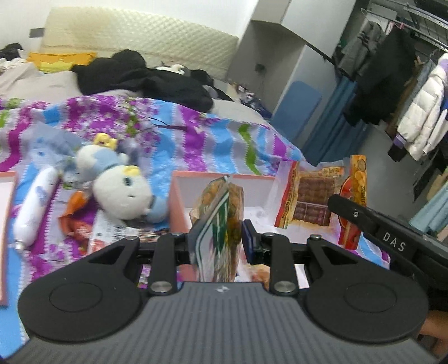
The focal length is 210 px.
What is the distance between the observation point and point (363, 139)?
6.349ft

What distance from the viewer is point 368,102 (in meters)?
1.099

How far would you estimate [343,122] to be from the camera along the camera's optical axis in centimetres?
204.5

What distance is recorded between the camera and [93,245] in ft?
1.070

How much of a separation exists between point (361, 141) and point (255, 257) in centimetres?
243.0

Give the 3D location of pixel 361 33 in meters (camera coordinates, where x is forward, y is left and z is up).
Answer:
(1.024, -1.032, 1.059)

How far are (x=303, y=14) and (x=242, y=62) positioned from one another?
2.702 feet

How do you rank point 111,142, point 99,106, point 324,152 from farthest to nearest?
point 324,152, point 99,106, point 111,142

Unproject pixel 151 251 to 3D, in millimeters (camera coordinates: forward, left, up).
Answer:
(90, 34, -35)

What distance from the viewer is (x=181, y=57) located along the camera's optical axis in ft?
5.407

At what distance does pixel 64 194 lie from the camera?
411 millimetres

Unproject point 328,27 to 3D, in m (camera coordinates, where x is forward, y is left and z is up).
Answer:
(1.451, -1.017, 1.425)

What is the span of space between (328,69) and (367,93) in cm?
100.6

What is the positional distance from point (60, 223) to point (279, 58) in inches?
86.71

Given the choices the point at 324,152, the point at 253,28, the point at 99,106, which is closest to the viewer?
the point at 99,106

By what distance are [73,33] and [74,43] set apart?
4.04 inches

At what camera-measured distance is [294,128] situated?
176.4cm

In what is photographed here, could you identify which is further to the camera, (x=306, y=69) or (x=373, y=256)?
(x=306, y=69)

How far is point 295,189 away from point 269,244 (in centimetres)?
16.3

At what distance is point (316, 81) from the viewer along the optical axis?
6.181 ft

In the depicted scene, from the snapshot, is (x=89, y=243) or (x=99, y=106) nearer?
(x=89, y=243)

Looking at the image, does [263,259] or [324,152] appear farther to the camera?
[324,152]

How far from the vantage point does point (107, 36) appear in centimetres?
125.4
